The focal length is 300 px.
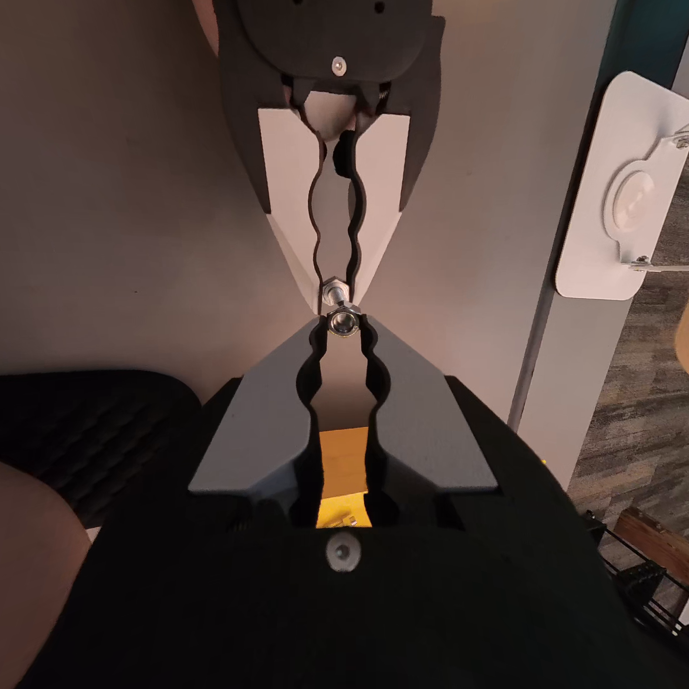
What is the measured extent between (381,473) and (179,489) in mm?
45

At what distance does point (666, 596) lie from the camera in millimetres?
3104

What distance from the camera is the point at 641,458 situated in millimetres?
2090

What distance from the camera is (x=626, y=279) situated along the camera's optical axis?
386mm

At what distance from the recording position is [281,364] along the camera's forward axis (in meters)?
0.101

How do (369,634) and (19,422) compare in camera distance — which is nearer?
(369,634)

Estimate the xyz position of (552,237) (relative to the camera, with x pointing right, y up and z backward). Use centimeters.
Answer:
(23.2, 11.9, -33.0)

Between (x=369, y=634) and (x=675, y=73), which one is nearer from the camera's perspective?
(x=369, y=634)

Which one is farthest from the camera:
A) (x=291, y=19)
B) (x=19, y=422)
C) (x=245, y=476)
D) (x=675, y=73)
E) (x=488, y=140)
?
(x=675, y=73)

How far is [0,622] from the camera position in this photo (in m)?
0.163

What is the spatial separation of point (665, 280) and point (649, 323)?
0.240 metres

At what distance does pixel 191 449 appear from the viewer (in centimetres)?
7.3

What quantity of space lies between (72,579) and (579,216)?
21.64 inches

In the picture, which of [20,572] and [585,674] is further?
[20,572]

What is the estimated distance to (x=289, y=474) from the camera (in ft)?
0.224

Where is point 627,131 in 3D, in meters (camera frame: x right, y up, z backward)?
(0.303, 0.229, -0.317)

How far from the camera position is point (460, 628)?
0.137 ft

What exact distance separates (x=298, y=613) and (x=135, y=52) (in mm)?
283

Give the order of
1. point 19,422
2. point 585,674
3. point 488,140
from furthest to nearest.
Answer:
point 488,140, point 19,422, point 585,674

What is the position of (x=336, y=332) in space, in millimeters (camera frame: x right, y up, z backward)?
(-4, 6, -150)

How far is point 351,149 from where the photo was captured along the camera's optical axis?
13.7 centimetres

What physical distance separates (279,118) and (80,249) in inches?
6.66

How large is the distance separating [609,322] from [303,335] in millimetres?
479
